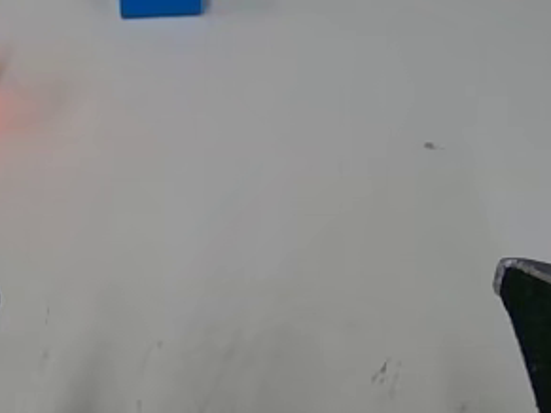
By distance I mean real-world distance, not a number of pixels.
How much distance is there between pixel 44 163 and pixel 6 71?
0.052 metres

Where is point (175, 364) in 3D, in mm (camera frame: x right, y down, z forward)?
(-21, 33, 152)

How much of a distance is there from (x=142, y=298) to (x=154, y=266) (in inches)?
0.42

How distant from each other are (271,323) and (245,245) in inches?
0.99

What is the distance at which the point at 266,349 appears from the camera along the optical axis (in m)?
0.159

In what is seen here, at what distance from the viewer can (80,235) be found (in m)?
0.178

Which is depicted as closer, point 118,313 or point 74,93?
point 118,313

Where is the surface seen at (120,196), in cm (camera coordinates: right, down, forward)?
(-4.1, -0.3, 19.1)

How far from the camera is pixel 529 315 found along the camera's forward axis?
0.102m

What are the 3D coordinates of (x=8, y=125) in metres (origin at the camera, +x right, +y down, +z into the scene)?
(-0.078, -0.024, 0.210)

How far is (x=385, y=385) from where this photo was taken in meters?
0.156

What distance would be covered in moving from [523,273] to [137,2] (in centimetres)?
19.6

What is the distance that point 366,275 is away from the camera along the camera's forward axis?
0.179m

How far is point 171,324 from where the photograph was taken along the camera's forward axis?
160mm

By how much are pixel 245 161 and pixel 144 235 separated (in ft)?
0.134

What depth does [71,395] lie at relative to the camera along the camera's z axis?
0.143 meters

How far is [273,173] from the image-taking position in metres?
0.205

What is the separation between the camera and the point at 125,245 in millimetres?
177

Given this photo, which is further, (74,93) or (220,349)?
(74,93)
